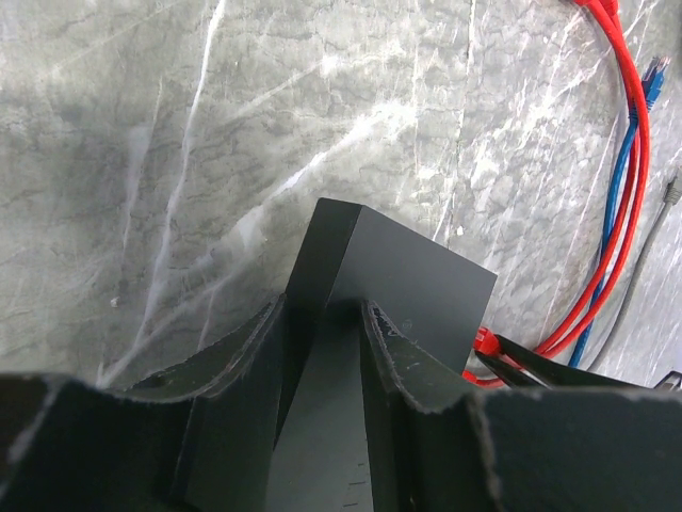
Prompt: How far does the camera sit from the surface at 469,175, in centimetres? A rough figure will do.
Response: Roughly 22 centimetres.

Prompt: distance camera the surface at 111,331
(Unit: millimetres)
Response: I'd say 123 millimetres.

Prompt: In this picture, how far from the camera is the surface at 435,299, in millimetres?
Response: Its depth is about 174 millimetres.

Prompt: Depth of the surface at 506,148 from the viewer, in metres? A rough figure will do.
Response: The depth is 0.23 metres.

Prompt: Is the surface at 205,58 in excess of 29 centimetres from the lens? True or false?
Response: False.

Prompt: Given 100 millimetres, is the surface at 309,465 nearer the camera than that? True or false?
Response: False.

